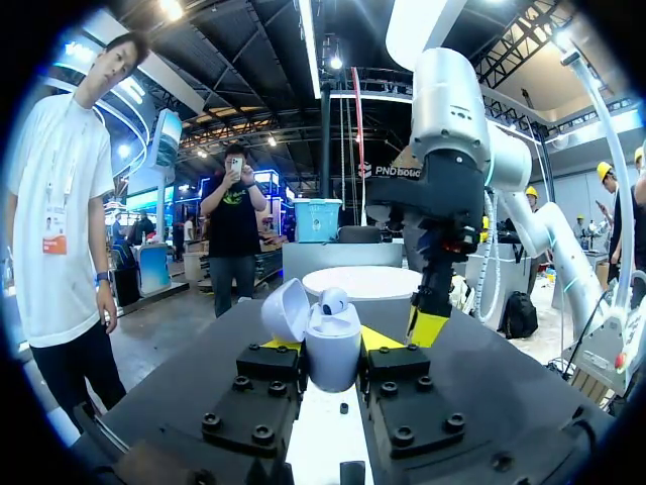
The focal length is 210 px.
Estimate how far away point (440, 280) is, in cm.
16.1
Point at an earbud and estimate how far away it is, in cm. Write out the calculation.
Pixel: (333, 300)
Endpoints: (320, 304), (347, 297)
Size in pixels = sqrt((347 - 320)^2 + (304 - 297)^2) = 28 px
Real size ≈ 1.4 cm
Distance = focal length * real size / size in pixels = 210 * 1.4 / 28 = 10.5 cm
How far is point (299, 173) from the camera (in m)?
6.043
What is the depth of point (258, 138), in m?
5.398
